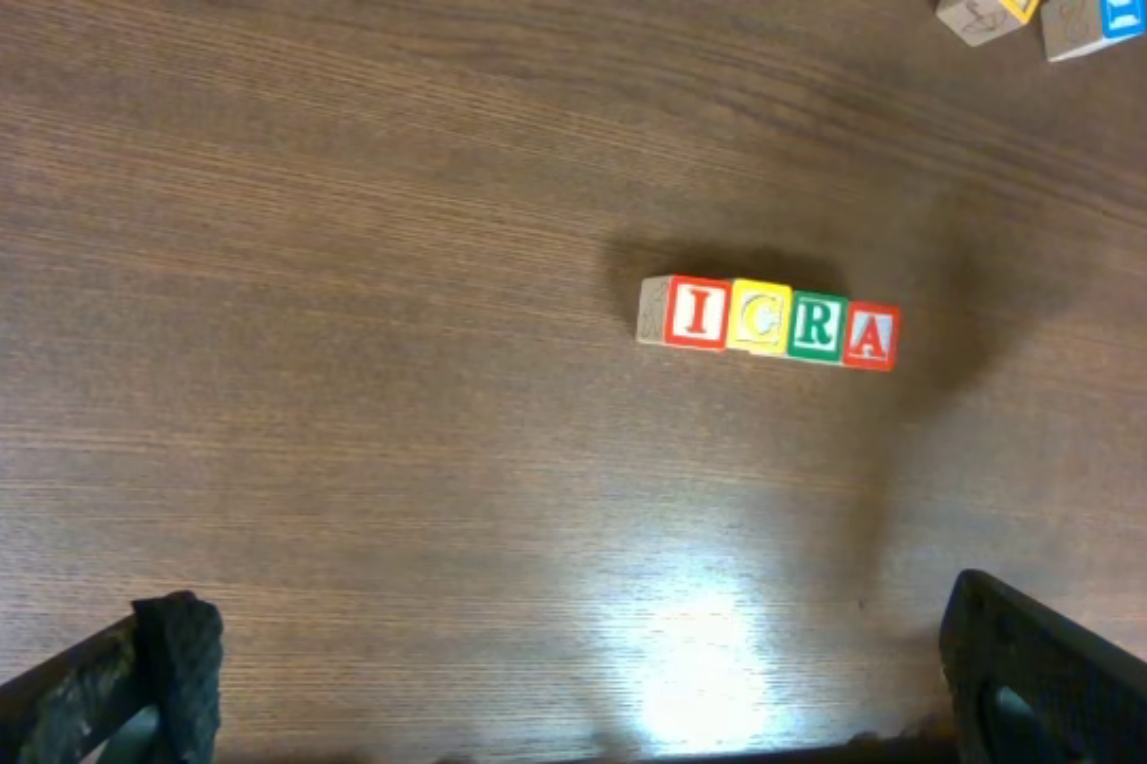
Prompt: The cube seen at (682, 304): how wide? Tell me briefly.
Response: I'd put it at 38 mm.

